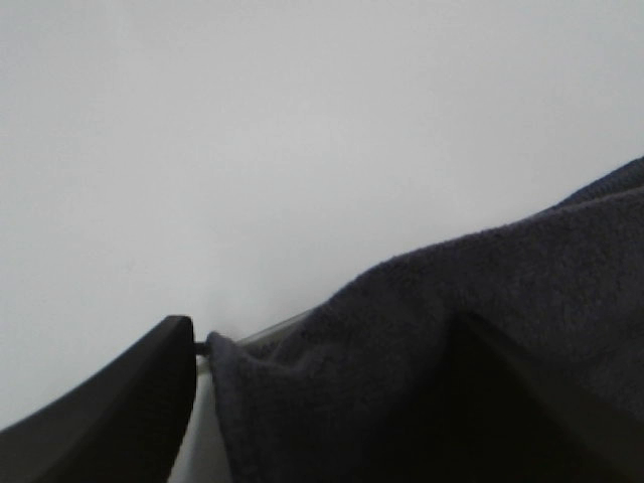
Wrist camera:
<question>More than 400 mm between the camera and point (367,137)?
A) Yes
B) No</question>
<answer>B) No</answer>
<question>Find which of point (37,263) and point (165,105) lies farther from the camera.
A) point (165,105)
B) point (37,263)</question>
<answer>A) point (165,105)</answer>
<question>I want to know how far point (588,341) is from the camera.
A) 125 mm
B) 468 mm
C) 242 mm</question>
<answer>A) 125 mm</answer>
